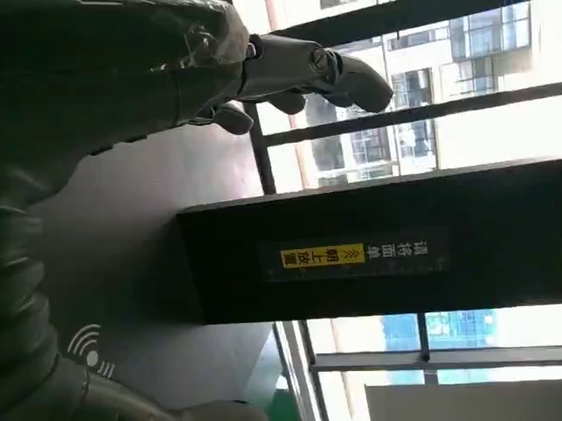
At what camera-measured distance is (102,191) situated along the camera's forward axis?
1.085ft

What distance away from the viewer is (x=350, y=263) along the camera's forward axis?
389 mm

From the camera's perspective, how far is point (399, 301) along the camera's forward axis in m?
0.384

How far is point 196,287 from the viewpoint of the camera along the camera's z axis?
1.510 feet

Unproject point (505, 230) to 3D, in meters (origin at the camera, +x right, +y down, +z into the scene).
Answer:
(0.208, 0.018, 0.337)

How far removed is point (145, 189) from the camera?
39.5cm

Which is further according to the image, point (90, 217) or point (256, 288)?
point (256, 288)

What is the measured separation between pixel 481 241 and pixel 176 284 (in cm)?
32.0

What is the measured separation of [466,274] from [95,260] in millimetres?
336

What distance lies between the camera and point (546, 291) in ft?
1.106

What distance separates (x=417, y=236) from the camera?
0.362m

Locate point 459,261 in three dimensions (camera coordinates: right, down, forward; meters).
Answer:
(0.174, 0.050, 0.356)

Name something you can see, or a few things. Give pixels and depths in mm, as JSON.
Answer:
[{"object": "post", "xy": [414, 254], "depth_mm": 368}]

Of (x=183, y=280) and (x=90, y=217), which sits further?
(x=183, y=280)

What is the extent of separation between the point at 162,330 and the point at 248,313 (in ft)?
0.328

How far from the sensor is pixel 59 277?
0.905ft

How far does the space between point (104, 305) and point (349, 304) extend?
0.773ft
